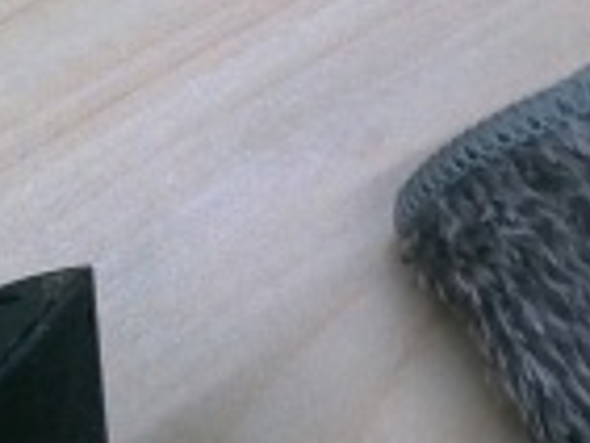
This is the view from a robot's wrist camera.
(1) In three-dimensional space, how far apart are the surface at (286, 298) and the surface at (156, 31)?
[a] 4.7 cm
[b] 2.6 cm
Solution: [a]
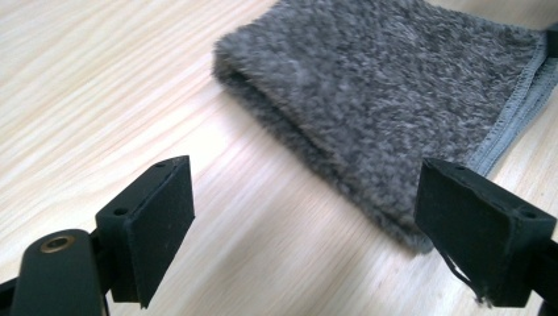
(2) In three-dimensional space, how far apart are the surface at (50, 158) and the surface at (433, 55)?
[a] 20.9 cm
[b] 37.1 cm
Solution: [a]
